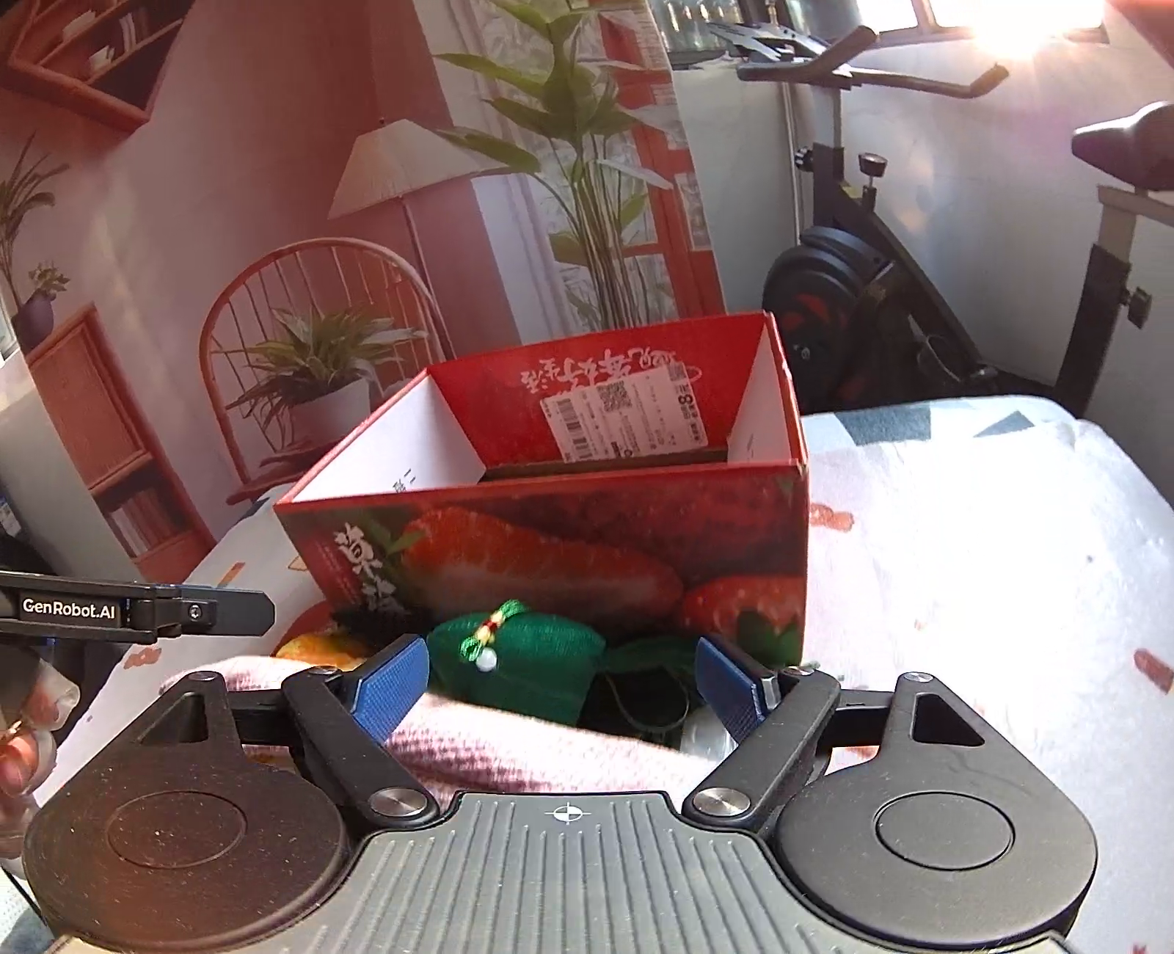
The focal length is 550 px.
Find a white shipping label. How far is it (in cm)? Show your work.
Position in the image: (637, 415)
Edge pixels: (613, 379), (633, 456)
Apparent span = sqrt((633 - 613)^2 + (456 - 379)^2) = 80 px
Real span: about 7.0 cm
Depth = focal length * real span / apparent span = 550 * 7.0 / 80 = 48.1 cm
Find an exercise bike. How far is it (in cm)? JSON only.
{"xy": [870, 332], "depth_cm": 88.7}
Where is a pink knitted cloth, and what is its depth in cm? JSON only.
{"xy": [446, 763], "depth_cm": 16.3}
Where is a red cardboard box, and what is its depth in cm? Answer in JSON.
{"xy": [617, 481], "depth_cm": 23.2}
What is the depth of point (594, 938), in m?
0.036
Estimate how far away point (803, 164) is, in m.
0.843
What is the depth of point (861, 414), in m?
0.488
